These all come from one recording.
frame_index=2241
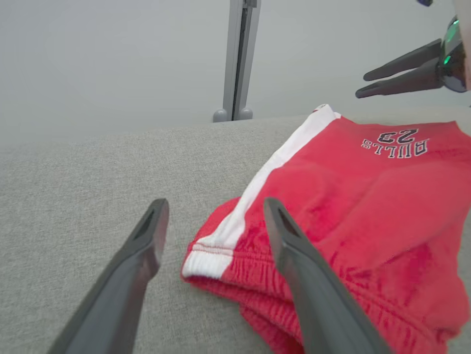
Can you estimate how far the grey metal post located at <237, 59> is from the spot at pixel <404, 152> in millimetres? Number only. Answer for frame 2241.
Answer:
477
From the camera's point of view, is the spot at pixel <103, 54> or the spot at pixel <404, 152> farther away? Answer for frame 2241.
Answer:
spot at pixel <103, 54>
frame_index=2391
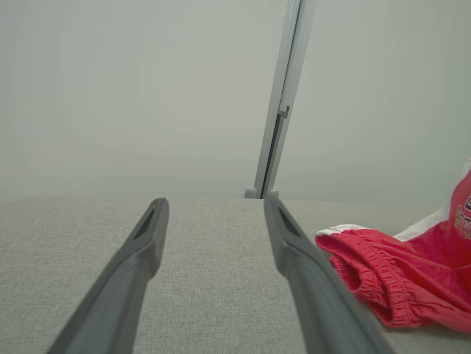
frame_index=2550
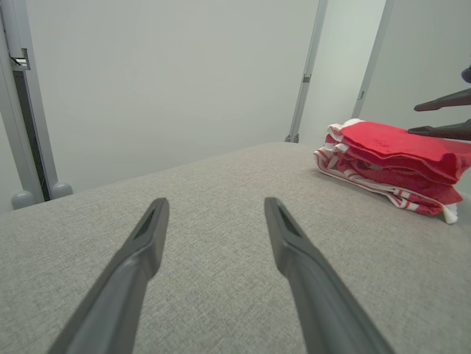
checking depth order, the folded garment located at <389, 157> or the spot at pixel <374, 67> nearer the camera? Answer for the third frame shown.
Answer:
folded garment located at <389, 157>
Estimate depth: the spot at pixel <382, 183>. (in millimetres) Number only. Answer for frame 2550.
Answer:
316
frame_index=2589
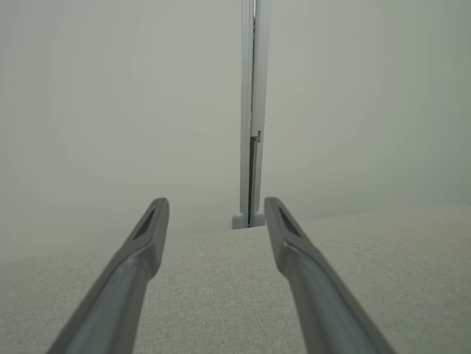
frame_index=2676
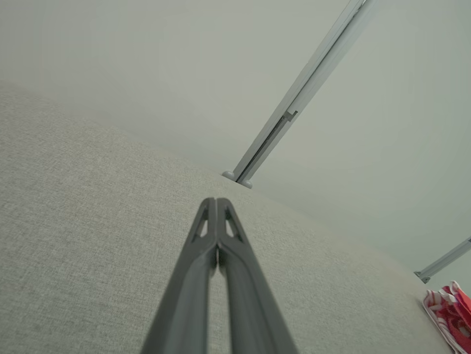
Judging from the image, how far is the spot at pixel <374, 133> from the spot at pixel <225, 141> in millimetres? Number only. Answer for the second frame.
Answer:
472
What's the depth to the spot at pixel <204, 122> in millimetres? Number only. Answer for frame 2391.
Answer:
698
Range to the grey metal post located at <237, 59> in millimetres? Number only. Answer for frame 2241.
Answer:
604
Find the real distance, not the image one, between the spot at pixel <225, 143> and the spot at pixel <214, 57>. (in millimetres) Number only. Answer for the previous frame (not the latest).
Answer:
227
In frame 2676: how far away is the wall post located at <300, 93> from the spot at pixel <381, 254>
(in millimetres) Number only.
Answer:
474
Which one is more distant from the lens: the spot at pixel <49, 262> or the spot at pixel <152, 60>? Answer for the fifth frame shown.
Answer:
spot at pixel <152, 60>
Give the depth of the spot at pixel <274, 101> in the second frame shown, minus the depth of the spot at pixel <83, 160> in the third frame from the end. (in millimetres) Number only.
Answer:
172
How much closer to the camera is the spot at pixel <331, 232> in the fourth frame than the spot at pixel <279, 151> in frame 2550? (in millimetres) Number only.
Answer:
81
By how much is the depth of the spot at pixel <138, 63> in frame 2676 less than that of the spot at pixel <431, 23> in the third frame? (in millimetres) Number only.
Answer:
128
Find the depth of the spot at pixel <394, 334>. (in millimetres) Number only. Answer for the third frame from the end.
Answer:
146
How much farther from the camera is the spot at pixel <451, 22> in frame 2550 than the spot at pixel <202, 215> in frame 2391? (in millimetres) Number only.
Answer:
331
